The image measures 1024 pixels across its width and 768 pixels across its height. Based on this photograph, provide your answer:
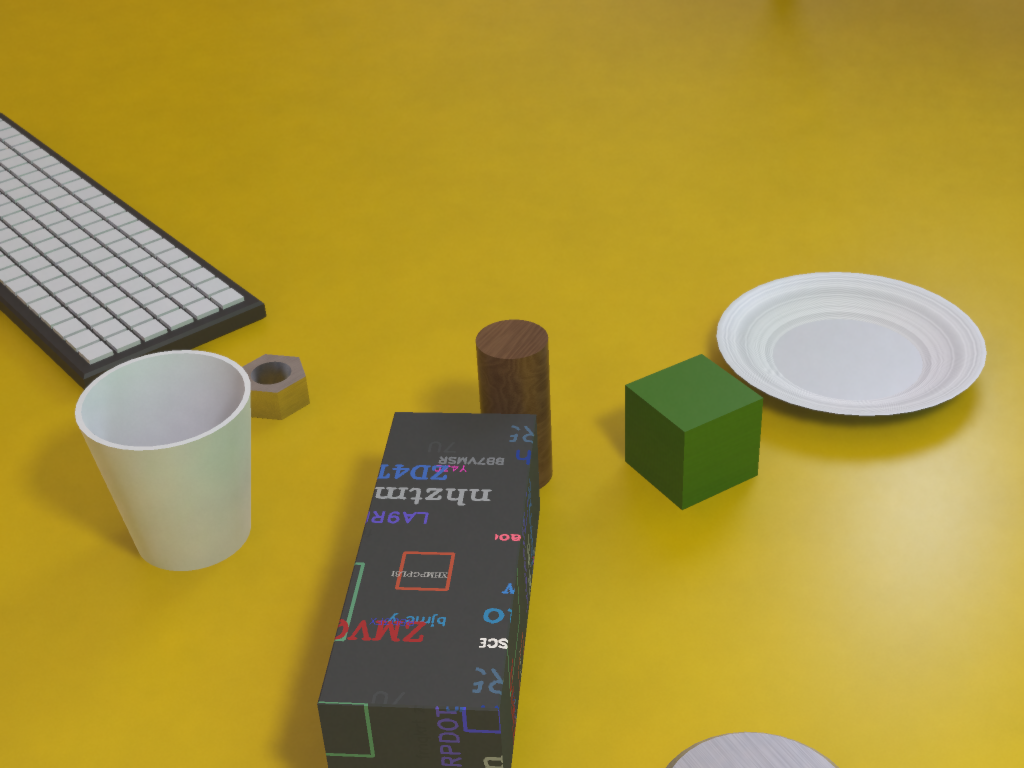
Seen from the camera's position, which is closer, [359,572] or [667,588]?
[359,572]

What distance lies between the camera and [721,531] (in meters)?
0.74

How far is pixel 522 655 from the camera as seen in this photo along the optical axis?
26.35 inches

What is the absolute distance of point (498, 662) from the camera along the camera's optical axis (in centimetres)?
58.6

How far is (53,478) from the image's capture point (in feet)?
2.65

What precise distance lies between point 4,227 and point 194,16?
0.48 m

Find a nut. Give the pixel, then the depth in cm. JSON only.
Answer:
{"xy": [277, 386], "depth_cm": 83.9}

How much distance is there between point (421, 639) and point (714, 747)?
0.427 ft

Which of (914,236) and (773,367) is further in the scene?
(914,236)

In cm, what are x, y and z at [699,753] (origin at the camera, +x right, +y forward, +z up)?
(7.7, 57.9, -15.2)

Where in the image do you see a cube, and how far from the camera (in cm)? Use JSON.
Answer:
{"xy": [692, 430], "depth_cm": 73.3}

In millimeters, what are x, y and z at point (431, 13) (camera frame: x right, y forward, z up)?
(-81, 1409, 371)

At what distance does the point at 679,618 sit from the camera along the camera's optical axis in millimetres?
693

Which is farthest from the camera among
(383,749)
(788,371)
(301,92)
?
(301,92)

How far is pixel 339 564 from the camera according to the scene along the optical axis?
737 millimetres

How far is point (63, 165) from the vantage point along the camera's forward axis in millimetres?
1113

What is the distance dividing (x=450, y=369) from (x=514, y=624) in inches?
11.20

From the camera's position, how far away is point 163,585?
0.73m

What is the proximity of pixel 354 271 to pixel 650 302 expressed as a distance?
21.1 cm
